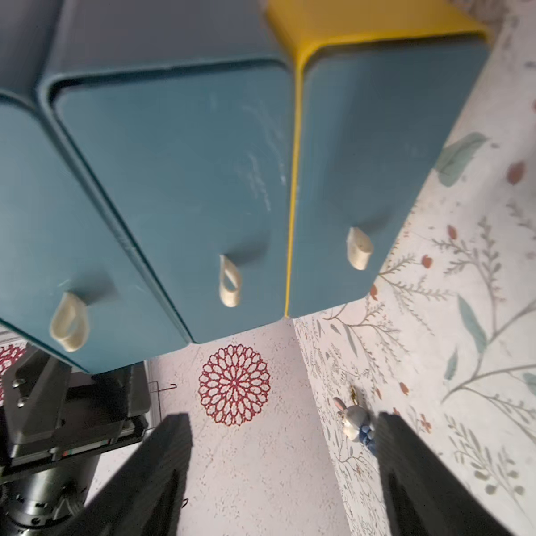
### How far is the drawer at (x=179, y=135) displaced sideways from the gripper fingers (mm)?
35 millimetres left

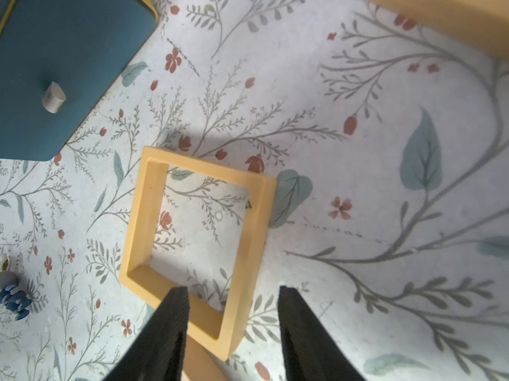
### How far is the yellow box at (x=217, y=330) displaced sideways from the gripper fingers (mm)?
9 millimetres left

